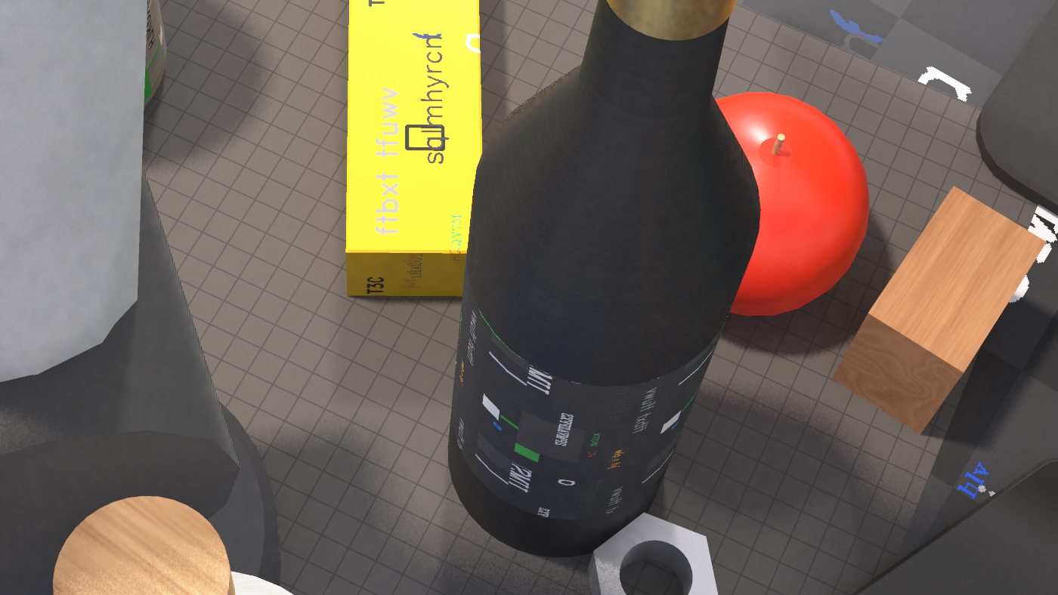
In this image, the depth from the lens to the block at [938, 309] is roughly 636mm.
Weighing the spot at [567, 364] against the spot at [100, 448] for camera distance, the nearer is the spot at [100, 448].
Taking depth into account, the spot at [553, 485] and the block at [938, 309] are 150mm apart.
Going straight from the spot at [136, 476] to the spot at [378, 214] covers 238mm.
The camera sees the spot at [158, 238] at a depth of 466mm.
